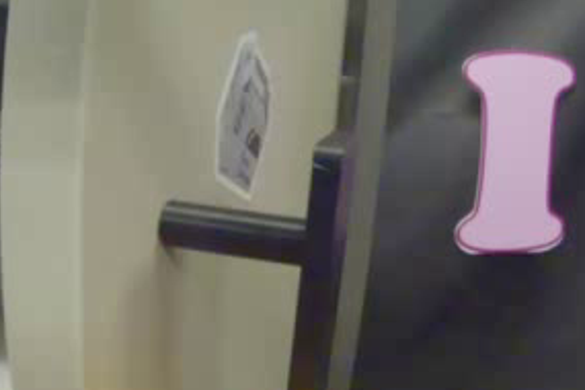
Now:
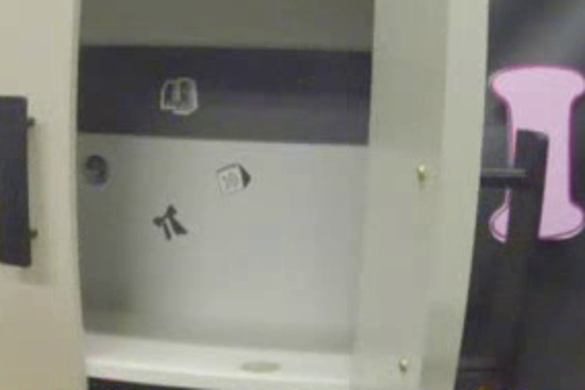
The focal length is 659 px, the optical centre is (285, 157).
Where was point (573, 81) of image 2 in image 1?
[560, 72]
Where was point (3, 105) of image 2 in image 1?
out of view
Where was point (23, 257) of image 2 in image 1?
out of view
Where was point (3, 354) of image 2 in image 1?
out of view
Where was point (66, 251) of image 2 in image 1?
out of view
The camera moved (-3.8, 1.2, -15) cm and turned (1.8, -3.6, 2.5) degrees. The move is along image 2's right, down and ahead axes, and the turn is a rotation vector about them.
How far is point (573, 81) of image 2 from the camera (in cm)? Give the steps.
Match in image 1: (560, 72)
Lens distortion: too large to triangulate
Estimated depth ≈ 101.7 cm
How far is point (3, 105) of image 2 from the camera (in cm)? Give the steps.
Match in image 1: out of view, so can't triangulate
Estimated depth ≈ 47.2 cm
